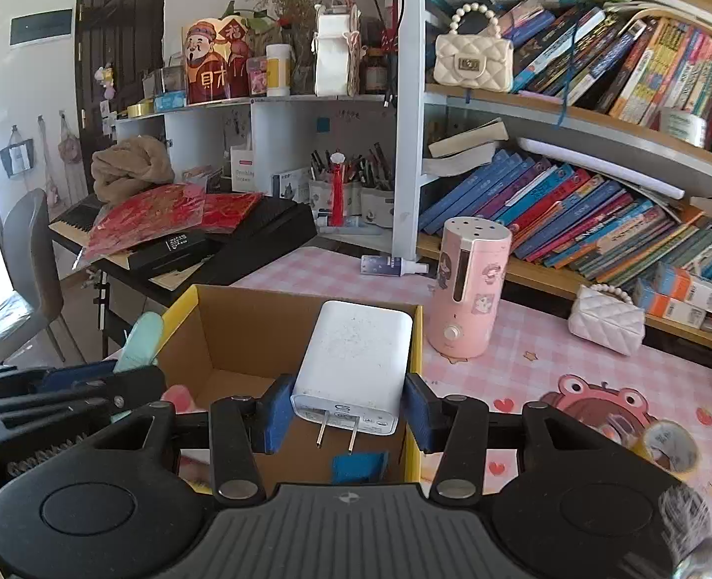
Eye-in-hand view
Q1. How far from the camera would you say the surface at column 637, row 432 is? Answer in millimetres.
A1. 324 millimetres

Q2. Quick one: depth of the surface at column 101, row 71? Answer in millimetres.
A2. 1338 millimetres

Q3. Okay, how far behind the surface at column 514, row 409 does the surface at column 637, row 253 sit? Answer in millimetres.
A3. 128 millimetres

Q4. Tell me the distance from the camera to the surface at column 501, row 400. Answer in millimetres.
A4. 388 millimetres

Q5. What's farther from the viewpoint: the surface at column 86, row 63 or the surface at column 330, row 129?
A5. the surface at column 86, row 63

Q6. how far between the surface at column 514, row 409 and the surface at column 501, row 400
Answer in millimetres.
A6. 20 millimetres

